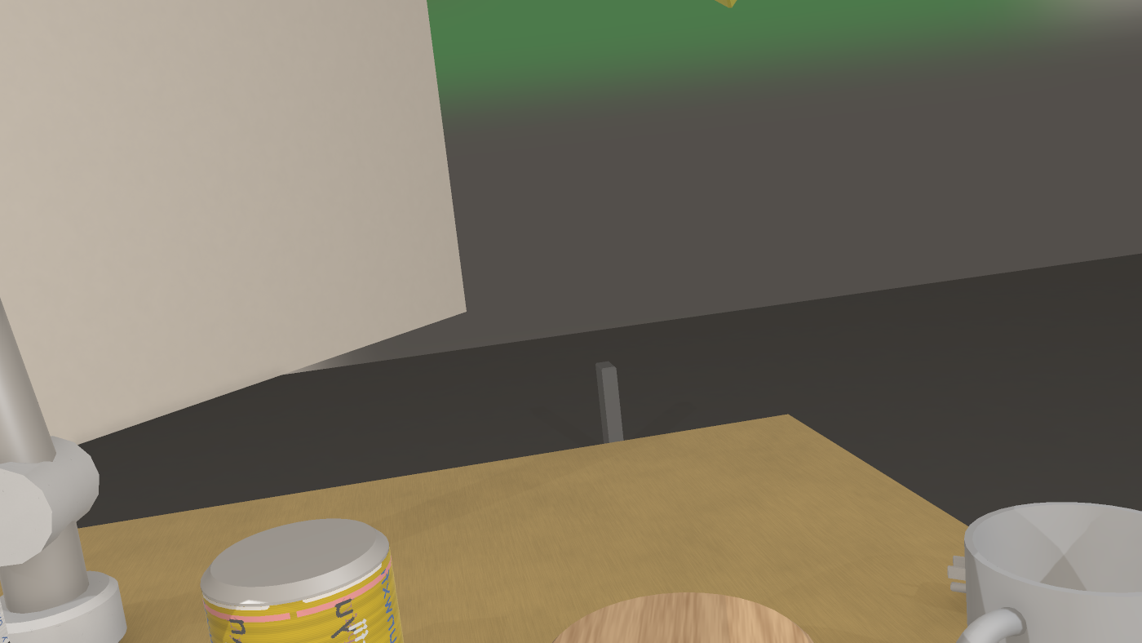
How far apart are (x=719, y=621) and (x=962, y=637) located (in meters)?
0.153

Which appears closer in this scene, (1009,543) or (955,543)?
(1009,543)

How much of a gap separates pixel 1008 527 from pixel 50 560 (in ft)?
1.599

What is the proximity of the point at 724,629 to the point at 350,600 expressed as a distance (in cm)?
15.2

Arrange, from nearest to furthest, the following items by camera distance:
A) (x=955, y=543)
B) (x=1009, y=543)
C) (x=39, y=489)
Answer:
(x=1009, y=543), (x=39, y=489), (x=955, y=543)

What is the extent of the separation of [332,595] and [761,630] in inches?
6.28

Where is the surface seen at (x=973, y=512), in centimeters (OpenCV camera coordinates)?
(91.1, 43.1, 218.8)

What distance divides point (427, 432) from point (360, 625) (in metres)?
3.028

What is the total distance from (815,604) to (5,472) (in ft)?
1.422

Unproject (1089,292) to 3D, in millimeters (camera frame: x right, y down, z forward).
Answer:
(2366, -132, 4415)

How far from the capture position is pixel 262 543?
35.8cm

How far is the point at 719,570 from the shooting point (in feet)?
1.867

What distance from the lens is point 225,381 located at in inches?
167.72

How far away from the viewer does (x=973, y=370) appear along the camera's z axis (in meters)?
3.347

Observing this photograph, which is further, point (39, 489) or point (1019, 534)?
point (39, 489)

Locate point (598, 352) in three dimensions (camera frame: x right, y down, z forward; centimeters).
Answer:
(12.1, 13.6, 428.8)

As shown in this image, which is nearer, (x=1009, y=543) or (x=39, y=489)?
(x=1009, y=543)

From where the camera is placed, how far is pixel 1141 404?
279.8 cm

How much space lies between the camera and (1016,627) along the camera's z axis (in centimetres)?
34.2

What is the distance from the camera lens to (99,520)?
9.117 ft

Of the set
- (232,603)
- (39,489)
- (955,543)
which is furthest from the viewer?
(955,543)

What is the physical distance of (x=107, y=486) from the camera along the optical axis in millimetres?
3091

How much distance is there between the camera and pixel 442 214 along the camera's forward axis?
18.412 ft
